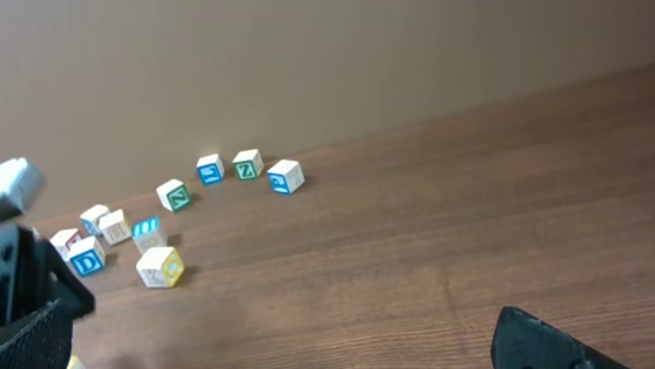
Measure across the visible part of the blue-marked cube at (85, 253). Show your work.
Physical size: about 3.8 cm
Opposite edges: (80, 242), (94, 271)
Size in pixels = sqrt((94 - 80)^2 + (271 - 242)^2) = 32 px
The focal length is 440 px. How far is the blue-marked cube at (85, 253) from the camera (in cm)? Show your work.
Distance = focal length * physical size / size in pixels = 440 * 3.8 / 32 = 52.2 cm
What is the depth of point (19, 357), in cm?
7.6
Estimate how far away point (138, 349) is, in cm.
37.3
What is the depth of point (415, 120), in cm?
61.5
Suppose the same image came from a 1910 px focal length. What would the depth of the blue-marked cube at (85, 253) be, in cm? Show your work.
Distance = focal length * physical size / size in pixels = 1910 * 3.8 / 32 = 226.8 cm
